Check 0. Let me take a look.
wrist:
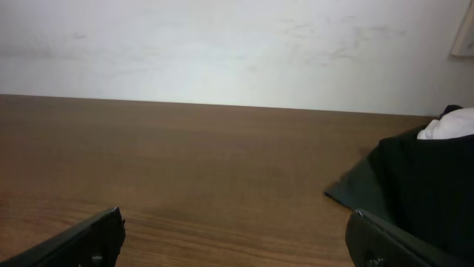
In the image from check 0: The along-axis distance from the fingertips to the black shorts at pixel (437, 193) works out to 18.9 cm.
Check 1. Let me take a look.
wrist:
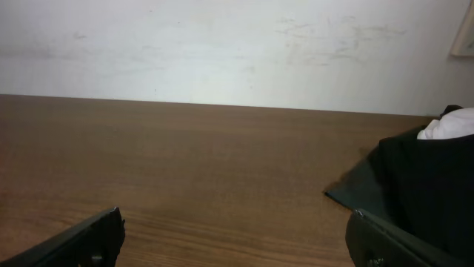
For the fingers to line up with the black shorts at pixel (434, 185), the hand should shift 28.0 cm right.
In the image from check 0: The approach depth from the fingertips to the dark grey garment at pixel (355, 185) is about 22.5 cm.
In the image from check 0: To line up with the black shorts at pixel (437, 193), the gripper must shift right.
